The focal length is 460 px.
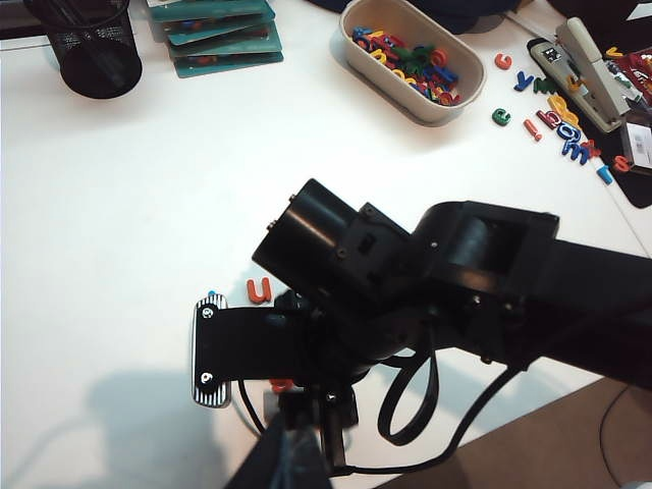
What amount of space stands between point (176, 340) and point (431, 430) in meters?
0.252

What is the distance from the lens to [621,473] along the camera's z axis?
3.911 ft

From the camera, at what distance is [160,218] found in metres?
0.466

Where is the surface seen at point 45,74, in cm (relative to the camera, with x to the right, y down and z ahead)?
(-31.3, -18.5, 50.3)

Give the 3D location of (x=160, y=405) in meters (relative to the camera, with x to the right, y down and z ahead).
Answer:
(-0.150, 0.138, 0.402)

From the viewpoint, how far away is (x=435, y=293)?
7.87 inches

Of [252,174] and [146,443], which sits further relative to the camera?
[252,174]

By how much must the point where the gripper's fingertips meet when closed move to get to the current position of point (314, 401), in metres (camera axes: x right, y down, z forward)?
(-0.005, 0.074, 0.236)

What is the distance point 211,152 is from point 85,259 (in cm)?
16.7

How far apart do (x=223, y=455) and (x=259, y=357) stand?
14.1 centimetres

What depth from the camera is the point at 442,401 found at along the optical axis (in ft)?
1.478

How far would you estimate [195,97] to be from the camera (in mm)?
529

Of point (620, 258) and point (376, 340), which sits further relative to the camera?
point (376, 340)

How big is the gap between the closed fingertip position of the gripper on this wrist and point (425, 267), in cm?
11.9

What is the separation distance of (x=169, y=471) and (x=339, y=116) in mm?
411

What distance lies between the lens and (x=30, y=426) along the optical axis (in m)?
0.377

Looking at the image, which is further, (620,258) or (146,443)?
(146,443)

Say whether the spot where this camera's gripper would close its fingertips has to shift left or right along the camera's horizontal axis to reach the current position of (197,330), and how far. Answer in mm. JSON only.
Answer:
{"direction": "left", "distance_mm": 83}

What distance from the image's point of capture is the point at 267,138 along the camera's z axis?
1.731 ft

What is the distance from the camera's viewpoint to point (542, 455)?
116.8cm

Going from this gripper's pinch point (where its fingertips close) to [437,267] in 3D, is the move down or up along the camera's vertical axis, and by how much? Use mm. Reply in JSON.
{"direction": "up", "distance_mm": 29}

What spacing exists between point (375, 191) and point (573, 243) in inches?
13.70

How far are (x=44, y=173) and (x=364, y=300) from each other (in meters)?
0.386

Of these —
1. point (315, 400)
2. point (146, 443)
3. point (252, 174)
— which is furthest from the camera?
point (252, 174)

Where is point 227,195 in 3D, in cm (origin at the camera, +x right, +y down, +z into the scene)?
(-11.4, -5.4, 49.1)

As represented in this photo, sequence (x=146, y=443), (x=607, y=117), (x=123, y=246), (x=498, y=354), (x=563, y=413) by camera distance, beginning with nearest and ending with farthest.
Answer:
(x=498, y=354) < (x=146, y=443) < (x=123, y=246) < (x=607, y=117) < (x=563, y=413)

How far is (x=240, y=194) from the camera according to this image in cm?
49.4
